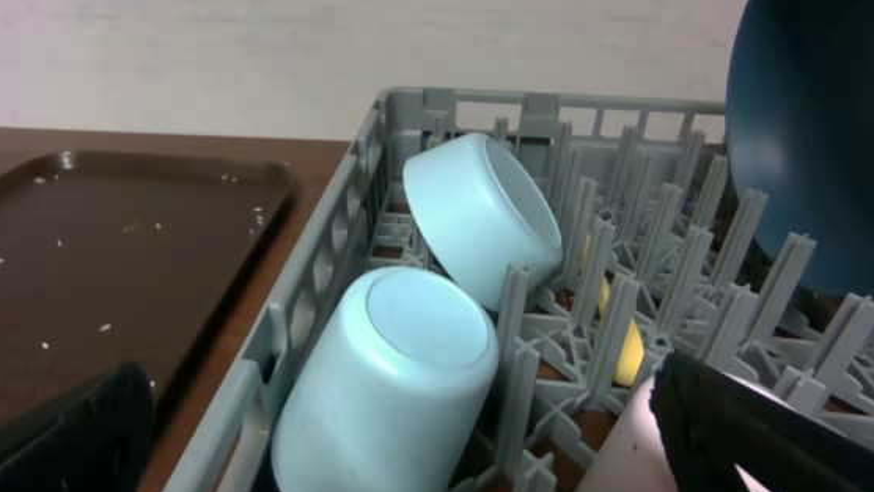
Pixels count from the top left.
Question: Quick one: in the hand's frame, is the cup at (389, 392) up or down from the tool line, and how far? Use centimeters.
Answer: 4.3 cm down

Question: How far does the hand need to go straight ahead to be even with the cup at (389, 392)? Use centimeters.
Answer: 4.7 cm

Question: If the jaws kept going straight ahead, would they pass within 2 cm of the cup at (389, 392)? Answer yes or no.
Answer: No

